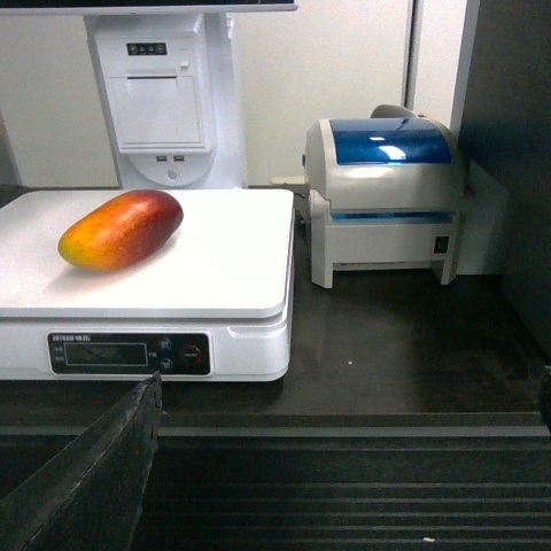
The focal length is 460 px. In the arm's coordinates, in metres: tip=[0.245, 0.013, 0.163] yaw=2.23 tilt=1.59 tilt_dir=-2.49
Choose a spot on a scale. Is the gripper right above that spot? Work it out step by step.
Scale: at (226, 323)
Where the gripper would land: below the picture
Gap right in the picture ~ -0.072 m
Gap up in the picture ~ 0.233 m
Picture right, in the arm's axes = (cos(yaw), sin(yaw)) = (cos(2.23), sin(2.23)) = (-0.612, 0.790)
Picture up, in the arm's axes = (-sin(yaw), cos(yaw)) = (-0.790, -0.612)
Move = gap right * picture right + gap up * picture up = -0.072 * (-0.612, 0.790) + 0.233 * (-0.790, -0.612) = (-0.140, -0.199) m
Goal = tip + move = (0.245, 0.013) + (-0.140, -0.199) = (0.105, -0.186) m
Distance to move = sqrt((-0.140)**2 + (-0.199)**2) = 0.243 m
Lined up (within 0.02 m)? 0.243 >= 0.02, so no
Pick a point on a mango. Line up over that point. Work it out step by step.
Mango: at (123, 230)
Where the gripper would land: below the picture
Gap right in the picture ~ -0.164 m
Gap up in the picture ~ 0.286 m
Picture right, in the arm's axes = (cos(yaw), sin(yaw)) = (cos(2.23), sin(2.23)) = (-0.612, 0.790)
Picture up, in the arm's axes = (-sin(yaw), cos(yaw)) = (-0.790, -0.612)
Move = gap right * picture right + gap up * picture up = -0.164 * (-0.612, 0.790) + 0.286 * (-0.790, -0.612) = (-0.126, -0.305) m
Goal = tip + move = (0.245, 0.013) + (-0.126, -0.305) = (0.119, -0.292) m
Distance to move = sqrt((-0.126)**2 + (-0.305)**2) = 0.330 m
Lined up before moving (within 0.02 m)? 0.330 >= 0.02, so no
